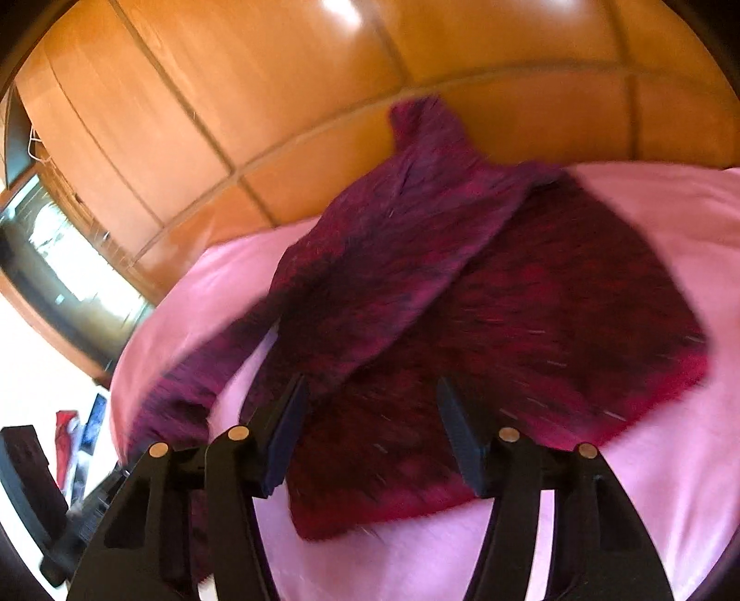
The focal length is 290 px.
1. How far does point (366, 442) lie from the point of view of this shot (inches)? Format: JSON
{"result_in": 6.2}
2. What's the range from the camera to point (317, 475) (inches)? Format: JSON
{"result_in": 5.8}
3. In terms of depth, which comes first from the camera: point (371, 340) or point (225, 534)? Format: JSON
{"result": "point (225, 534)"}
4. how far away is point (503, 217) from the camera in this shot
Report lengths in inches. Format: JSON
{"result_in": 9.8}
5. Point (305, 162) is further than point (570, 376) by how much (inches)? Format: JSON
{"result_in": 14.0}
